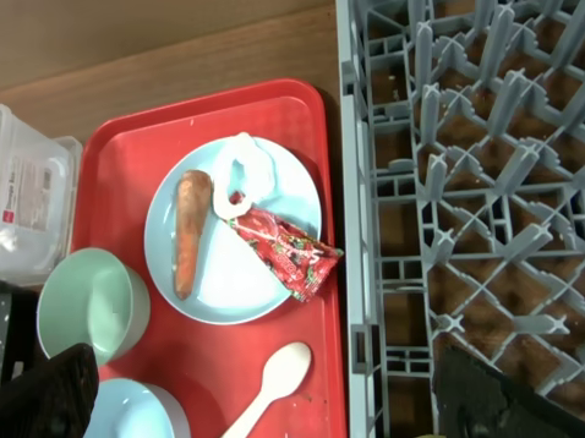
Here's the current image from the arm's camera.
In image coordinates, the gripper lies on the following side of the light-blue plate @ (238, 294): right.
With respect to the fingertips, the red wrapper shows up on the right side of the frame.
